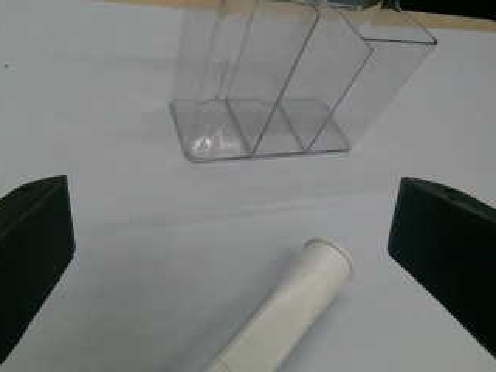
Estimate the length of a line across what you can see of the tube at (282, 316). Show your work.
Real span ≈ 2.2 cm
Endpoints: (264, 302), (304, 334)
Apparent span = √((304 − 264)² + (334 − 302)²) = 51 px
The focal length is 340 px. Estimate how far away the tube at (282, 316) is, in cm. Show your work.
Depth = focal length × real span / apparent span = 340 × 2.2 / 51 = 14.7 cm
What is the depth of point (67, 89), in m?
0.225
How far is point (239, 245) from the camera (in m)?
0.181
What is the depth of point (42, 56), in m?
0.240
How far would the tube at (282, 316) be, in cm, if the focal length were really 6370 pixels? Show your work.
Depth = focal length × real span / apparent span = 6370 × 2.2 / 51 = 274.8 cm
